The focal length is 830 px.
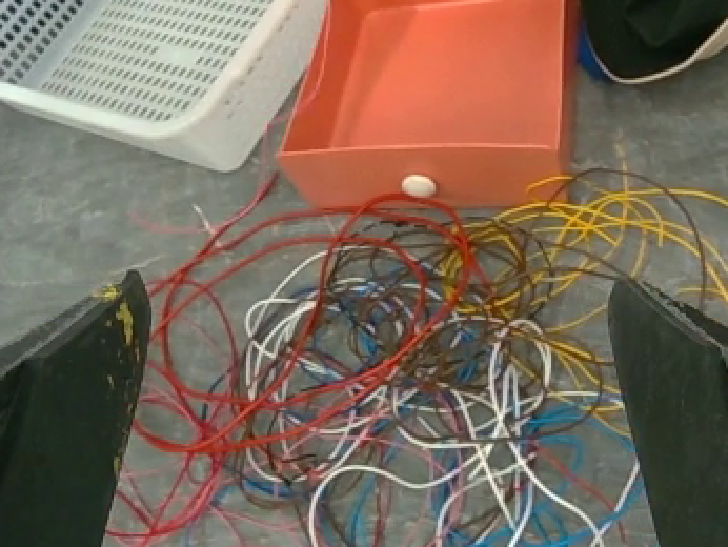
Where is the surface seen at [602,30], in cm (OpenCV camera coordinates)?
(16.7, -17.0, 55.6)

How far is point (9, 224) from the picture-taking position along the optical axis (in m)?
0.69

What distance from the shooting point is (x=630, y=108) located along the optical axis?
546mm

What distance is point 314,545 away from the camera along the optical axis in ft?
1.49

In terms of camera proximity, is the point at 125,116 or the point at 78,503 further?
the point at 125,116

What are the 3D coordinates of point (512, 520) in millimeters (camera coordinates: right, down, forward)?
(78, 128, 443)

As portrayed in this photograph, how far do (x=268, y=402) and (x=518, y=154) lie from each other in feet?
0.69

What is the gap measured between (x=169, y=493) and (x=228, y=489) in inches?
1.45

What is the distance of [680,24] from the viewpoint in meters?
0.50

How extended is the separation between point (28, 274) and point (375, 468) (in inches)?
13.25

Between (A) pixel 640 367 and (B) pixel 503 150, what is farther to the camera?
(B) pixel 503 150

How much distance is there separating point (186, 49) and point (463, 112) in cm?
27.8

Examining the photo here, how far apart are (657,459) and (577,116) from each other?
46.2 centimetres

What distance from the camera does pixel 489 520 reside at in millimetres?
448

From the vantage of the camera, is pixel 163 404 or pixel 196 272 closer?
pixel 163 404

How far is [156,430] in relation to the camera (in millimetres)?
544

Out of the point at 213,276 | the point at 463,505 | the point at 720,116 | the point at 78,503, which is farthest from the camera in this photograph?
the point at 213,276

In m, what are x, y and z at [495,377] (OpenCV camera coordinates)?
(0.076, 0.059, 0.479)

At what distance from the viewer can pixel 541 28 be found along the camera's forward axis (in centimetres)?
59.8

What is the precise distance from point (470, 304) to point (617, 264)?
0.302ft

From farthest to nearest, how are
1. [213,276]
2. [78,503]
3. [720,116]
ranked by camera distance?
[213,276] → [720,116] → [78,503]

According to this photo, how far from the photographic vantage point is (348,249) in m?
0.56

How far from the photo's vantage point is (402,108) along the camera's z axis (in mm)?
606
